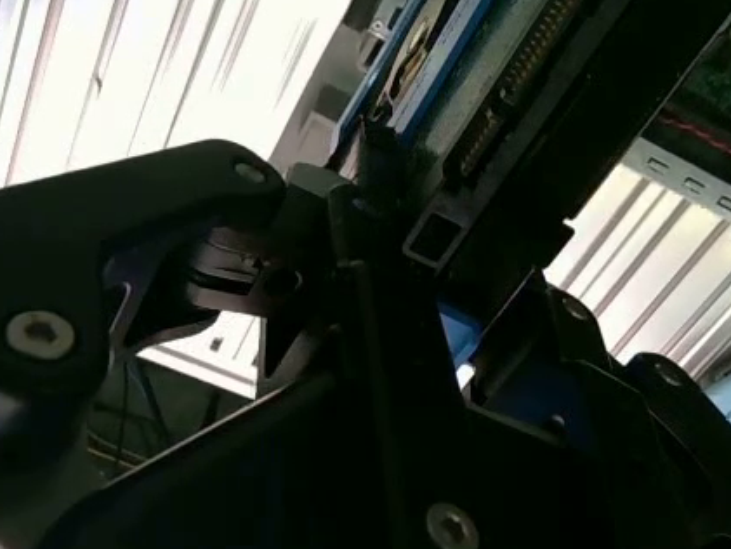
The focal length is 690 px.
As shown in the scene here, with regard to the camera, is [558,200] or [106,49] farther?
[106,49]

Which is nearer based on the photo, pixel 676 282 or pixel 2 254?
pixel 2 254

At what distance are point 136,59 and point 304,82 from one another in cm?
12.0

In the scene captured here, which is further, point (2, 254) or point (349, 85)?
point (349, 85)

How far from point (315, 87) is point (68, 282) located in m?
0.43

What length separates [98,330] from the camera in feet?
0.24

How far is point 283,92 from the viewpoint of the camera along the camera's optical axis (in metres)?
0.49

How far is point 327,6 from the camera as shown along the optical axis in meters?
0.46

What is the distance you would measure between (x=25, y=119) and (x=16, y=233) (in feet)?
1.64

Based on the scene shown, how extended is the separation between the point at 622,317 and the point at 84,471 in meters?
0.58

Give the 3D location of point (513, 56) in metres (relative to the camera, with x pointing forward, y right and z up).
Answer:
(0.105, 0.023, 0.034)

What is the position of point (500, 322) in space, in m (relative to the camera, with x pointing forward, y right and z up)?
(0.130, 0.026, -0.009)

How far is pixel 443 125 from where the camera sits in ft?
0.42

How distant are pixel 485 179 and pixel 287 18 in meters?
0.40

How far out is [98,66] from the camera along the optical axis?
491 mm

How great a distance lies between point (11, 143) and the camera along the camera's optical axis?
20.75 inches

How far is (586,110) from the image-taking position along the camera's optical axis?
103mm

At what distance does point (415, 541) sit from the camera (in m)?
0.06

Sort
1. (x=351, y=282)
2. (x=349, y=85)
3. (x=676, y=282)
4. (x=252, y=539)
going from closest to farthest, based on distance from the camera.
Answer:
(x=252, y=539), (x=351, y=282), (x=349, y=85), (x=676, y=282)

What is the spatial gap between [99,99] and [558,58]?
470 mm

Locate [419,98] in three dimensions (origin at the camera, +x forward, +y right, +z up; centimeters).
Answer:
(14.8, 1.2, 3.8)

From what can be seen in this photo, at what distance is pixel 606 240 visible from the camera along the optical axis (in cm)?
55.0

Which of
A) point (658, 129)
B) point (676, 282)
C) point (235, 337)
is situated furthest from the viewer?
point (235, 337)
